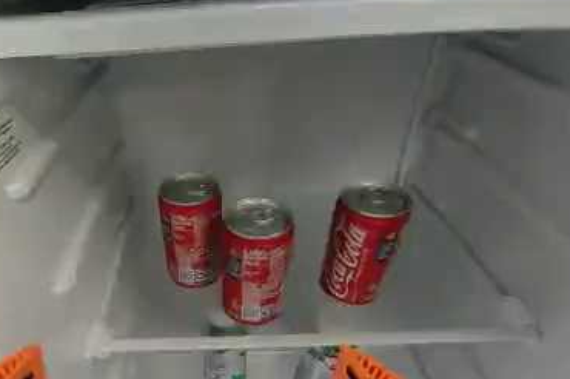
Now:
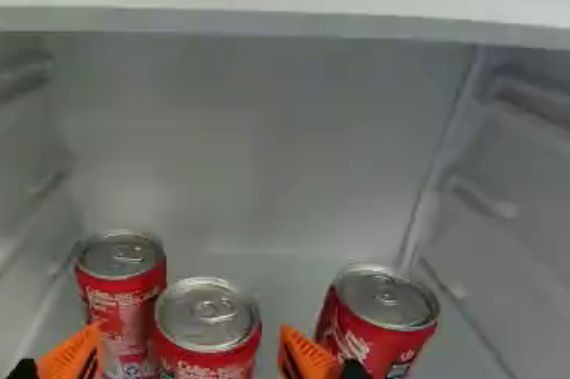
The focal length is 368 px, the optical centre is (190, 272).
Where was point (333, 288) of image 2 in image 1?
[340, 198]
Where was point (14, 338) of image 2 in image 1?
[108, 264]
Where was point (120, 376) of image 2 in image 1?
[192, 280]
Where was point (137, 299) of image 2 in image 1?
[206, 219]
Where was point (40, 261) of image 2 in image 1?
[115, 208]
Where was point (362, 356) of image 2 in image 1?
[361, 240]
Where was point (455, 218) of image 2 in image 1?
[436, 145]
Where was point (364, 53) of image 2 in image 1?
hidden
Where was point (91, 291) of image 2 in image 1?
[173, 217]
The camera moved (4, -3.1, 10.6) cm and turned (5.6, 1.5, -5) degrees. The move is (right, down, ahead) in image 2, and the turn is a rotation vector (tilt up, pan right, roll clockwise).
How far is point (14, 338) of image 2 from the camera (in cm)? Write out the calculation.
Match in image 1: (108, 264)
Lens distortion: small
Without the rotation = (108, 264) rotated by (-5.6, -1.5, 5) degrees = (97, 292)
Disparity in x = 97 - 14 = 83 px
Pixels from centre = 97 - 190 = -93 px
Depth = (focal length × move right - pixels from centre × move ahead) / disparity = (368 × 4 - (-93) × 10.6) / 83 = (1472 - (-985.8)) / 83 = 2457.8 / 83 = 29.6 cm
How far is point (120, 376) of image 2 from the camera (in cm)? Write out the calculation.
Match in image 1: (192, 280)
Lens distortion: small
Without the rotation = (192, 280) rotated by (-5.6, -1.5, 5) degrees = (180, 316)
Disparity in x = 180 - 120 = 60 px
Pixels from centre = 180 - 190 = -10 px
Depth = (focal length × move right - pixels from centre × move ahead) / disparity = (368 × 4 - (-10) × 10.6) / 60 = (1472 - (-106)) / 60 = 1578 / 60 = 26.3 cm
